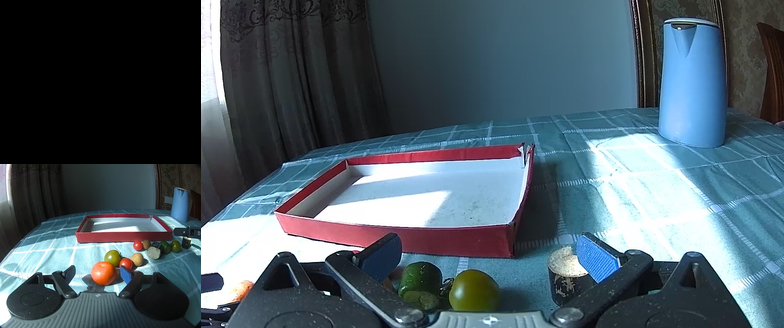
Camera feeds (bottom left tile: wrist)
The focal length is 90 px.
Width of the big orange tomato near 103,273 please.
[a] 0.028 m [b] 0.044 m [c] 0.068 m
b

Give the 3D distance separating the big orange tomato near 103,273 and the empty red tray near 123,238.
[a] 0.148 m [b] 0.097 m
a

